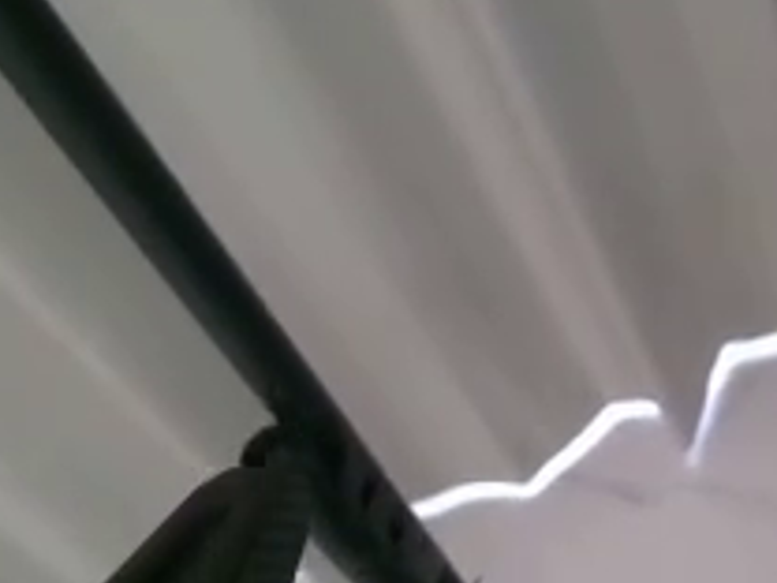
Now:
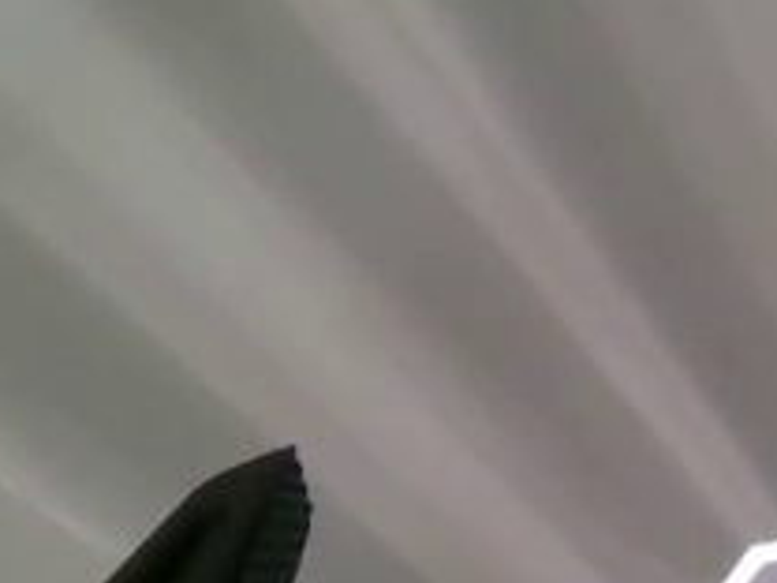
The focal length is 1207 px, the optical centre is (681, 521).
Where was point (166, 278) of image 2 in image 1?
[105, 28]
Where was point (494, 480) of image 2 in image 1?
[383, 298]
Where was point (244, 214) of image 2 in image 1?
out of view
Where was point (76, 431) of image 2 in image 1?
out of view
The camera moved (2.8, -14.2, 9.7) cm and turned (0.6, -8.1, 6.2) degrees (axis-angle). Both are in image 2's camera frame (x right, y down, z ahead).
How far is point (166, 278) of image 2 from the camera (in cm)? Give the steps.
Same point in image 1: (105, 28)
Lens distortion: too large to triangulate
Depth by eye ≈ 83.4 cm
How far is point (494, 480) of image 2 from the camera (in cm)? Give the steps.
Same point in image 1: (383, 298)
Lens distortion: small
Corrected for the turn = (383, 298) rotated by (-0.6, 8.1, -6.2) degrees = (538, 340)
Disparity in y = 340 - 480 = -140 px
Pixels from centre = 340 - 521 = -181 px
Depth = (focal length * move down - pixels from centre * move ahead) / disparity = (1207 * (-14.2) - (-181) * 9.7) / (-140) = (-17139.4 - (-1755.7)) / (-140) = -15383.7 / (-140) = 109.9 cm
